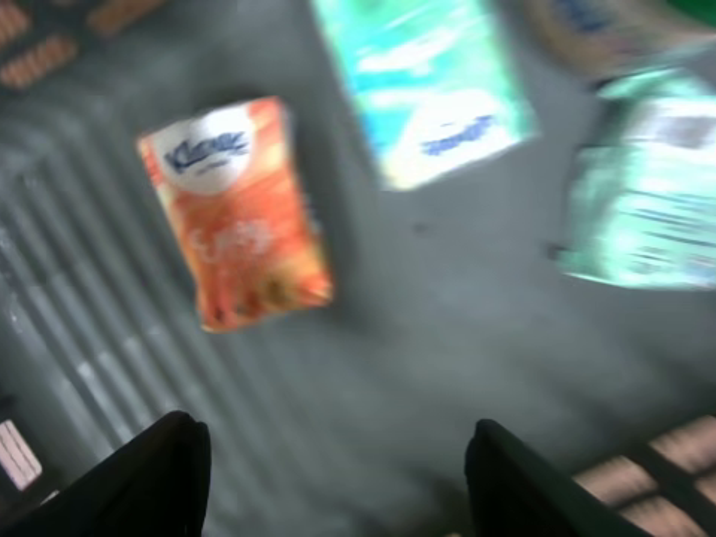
Is the straight-line distance from the robot's fingertips to the pale green packet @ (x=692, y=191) at most 80 mm?
Nope.

Is the pale green packet located up or down from the green-lidded jar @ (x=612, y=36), as seen in the picture?
down

Which horizontal way, in image terms, does the green-lidded jar need to be moved to align with the gripper?
left

